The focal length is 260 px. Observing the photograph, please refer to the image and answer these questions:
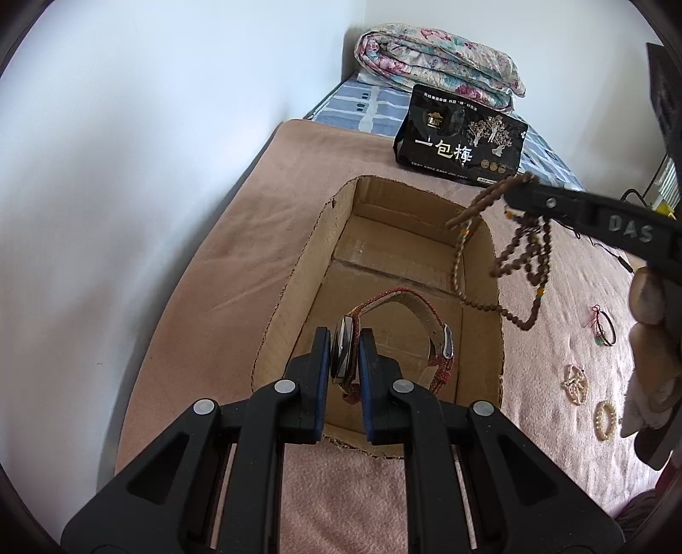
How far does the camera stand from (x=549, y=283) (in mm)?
307

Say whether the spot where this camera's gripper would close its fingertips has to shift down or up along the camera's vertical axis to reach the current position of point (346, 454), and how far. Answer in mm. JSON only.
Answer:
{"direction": "down", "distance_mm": 116}

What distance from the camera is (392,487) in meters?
0.16

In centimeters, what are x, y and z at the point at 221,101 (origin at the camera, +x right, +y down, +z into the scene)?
(-15.6, -21.5, 26.1)

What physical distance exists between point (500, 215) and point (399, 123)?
37.8 centimetres

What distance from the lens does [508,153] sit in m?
0.38

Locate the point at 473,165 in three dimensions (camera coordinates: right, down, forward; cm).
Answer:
(23.3, -18.3, 40.2)

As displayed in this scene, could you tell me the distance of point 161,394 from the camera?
17.8 cm

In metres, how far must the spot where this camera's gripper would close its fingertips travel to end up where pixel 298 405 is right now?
0.06

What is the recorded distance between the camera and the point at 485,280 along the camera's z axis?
0.24m

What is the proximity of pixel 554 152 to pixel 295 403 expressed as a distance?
1.36 meters

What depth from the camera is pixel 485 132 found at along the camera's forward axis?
0.36 metres

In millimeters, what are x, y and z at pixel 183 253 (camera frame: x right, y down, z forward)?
(-193, -19, 278)

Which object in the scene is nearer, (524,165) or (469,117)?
(469,117)

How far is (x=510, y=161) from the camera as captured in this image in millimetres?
386

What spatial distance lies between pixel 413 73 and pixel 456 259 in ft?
3.05

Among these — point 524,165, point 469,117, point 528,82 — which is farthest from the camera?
point 528,82

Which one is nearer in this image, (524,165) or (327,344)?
(327,344)

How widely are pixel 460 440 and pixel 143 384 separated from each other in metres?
0.26

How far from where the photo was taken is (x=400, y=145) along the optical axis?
40.3 cm

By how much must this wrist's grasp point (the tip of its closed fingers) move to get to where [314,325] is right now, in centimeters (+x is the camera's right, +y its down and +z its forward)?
(-2.5, 1.7, 10.5)

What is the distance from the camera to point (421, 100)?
343mm

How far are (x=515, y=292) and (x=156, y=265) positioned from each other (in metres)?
0.43

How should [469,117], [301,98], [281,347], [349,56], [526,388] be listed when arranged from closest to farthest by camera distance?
1. [281,347]
2. [526,388]
3. [469,117]
4. [301,98]
5. [349,56]

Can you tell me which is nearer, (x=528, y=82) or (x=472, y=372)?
(x=472, y=372)

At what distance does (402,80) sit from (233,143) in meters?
0.86

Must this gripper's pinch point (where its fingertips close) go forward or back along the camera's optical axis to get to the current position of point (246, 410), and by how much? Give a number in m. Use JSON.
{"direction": "back", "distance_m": 0.065}
